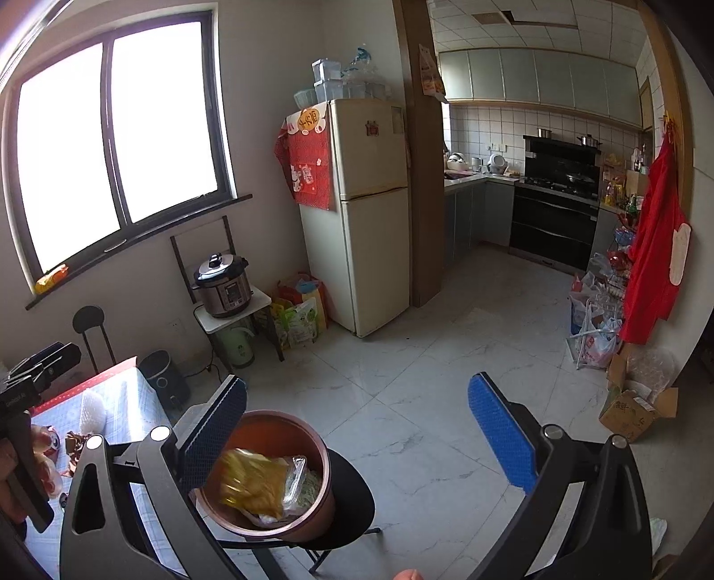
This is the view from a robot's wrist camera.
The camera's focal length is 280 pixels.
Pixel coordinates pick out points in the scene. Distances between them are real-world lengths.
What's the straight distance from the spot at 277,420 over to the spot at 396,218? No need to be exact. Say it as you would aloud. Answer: four feet
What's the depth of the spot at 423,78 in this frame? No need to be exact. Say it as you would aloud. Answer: four feet
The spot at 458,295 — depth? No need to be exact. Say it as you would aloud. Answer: seven feet
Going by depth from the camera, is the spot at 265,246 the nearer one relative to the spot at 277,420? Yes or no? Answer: no
